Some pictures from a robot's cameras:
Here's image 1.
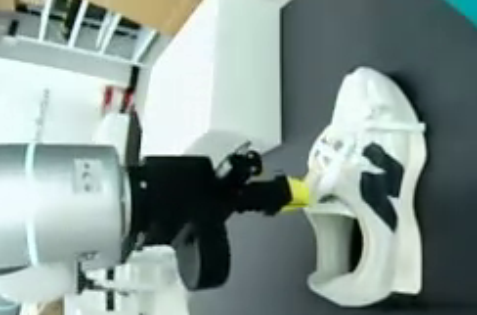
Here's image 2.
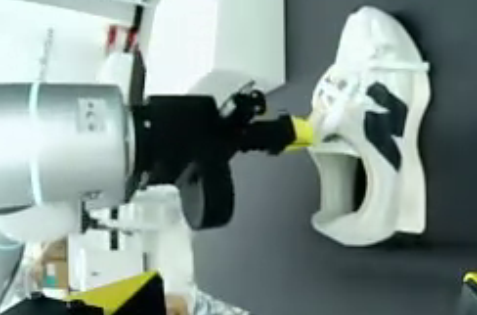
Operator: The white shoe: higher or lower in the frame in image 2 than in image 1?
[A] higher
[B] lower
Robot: A
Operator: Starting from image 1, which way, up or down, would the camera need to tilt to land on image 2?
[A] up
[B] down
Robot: B
